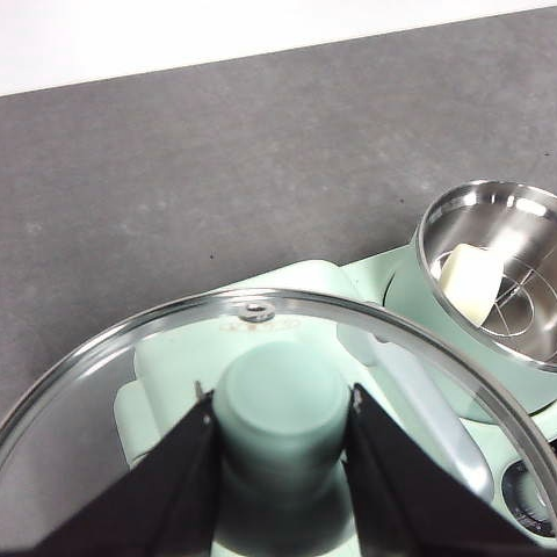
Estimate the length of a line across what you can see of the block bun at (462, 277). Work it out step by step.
Real span: about 4.1 cm
Edge pixels: (442, 267), (497, 294)
Span in pixels = sqrt((497 - 442)^2 + (294 - 267)^2) = 61 px
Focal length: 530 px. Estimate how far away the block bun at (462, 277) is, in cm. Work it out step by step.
Distance = focal length * real span / span in pixels = 530 * 4.1 / 61 = 35.6 cm
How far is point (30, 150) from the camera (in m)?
0.547
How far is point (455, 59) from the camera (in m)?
0.747
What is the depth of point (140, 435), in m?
0.322
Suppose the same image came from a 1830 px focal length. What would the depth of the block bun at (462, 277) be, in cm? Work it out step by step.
Distance = focal length * real span / span in pixels = 1830 * 4.1 / 61 = 123.0 cm
